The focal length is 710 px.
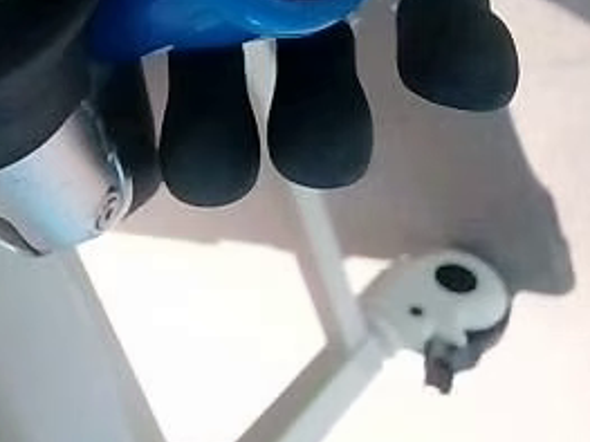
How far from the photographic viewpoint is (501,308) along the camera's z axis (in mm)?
706

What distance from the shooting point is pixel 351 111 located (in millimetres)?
124

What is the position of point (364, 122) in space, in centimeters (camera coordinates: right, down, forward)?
(1.2, -1.8, 12.7)

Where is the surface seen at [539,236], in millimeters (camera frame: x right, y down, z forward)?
(220, 12, 676)

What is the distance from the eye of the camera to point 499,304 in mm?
695

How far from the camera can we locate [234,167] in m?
0.124

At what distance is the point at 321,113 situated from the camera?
122 millimetres

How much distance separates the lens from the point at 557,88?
604mm

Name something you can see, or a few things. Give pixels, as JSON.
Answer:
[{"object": "caster", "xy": [440, 304]}]

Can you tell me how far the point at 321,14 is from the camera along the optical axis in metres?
0.082

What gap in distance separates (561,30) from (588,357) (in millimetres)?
310

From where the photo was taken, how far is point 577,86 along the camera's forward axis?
592 mm
